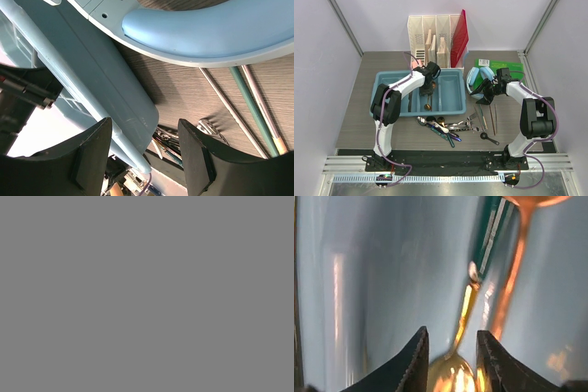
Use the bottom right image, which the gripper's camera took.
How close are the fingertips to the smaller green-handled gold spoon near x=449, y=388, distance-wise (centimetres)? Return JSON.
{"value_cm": 6.9}
